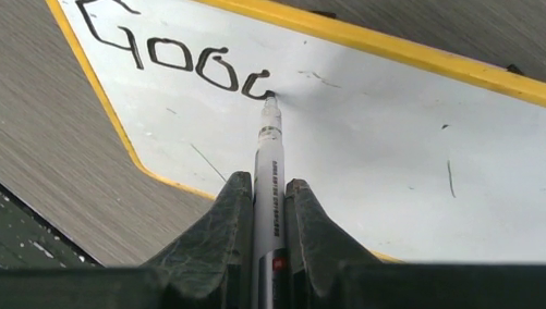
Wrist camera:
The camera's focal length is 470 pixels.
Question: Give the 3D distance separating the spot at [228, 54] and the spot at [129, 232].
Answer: I get 25.3 centimeters.

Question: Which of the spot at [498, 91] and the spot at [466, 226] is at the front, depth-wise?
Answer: It's the spot at [498, 91].

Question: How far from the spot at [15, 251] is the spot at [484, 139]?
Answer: I'd say 39.0 centimeters.

